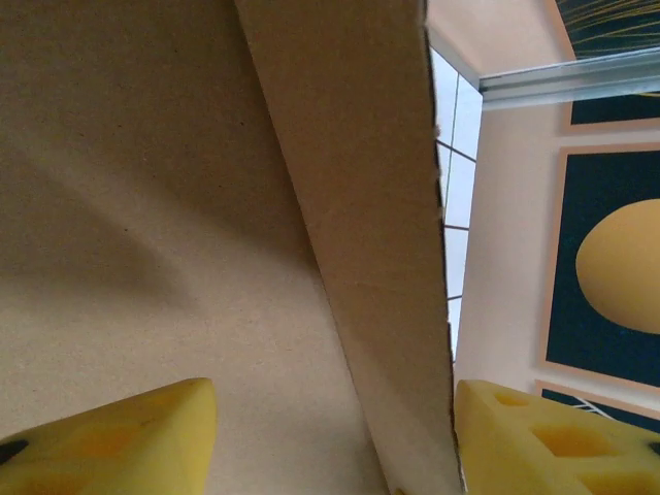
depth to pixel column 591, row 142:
0.573 m
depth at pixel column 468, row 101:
0.556 m
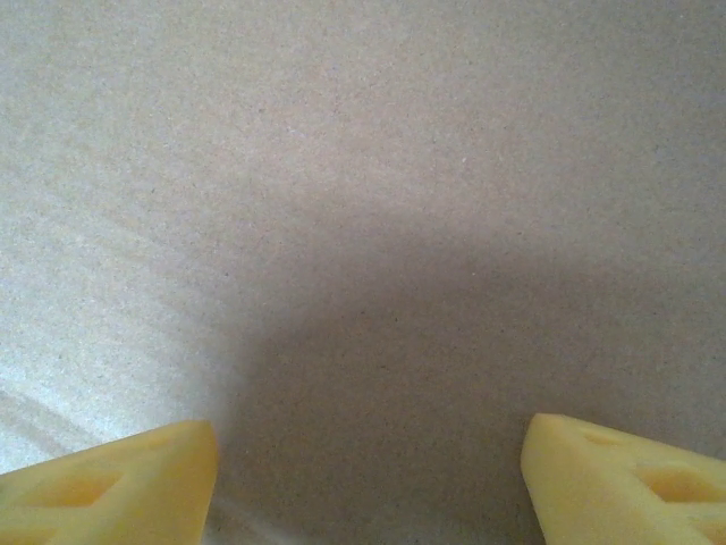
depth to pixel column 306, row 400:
0.103 m
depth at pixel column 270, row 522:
0.101 m
